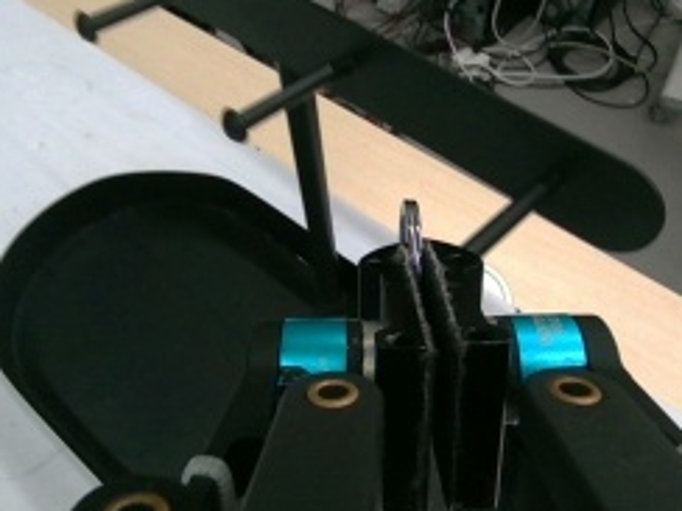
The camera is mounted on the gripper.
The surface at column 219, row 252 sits 35.9 centimeters from the camera.
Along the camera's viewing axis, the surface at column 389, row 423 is 8.2 centimeters out.
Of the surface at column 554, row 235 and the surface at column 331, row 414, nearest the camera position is the surface at column 331, row 414.
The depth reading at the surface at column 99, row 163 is 40.5 centimeters.
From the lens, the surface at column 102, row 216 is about 37.1 centimeters away.
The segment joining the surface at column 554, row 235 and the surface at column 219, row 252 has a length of 21.3 centimeters.
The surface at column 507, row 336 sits 8.1 centimeters from the camera.
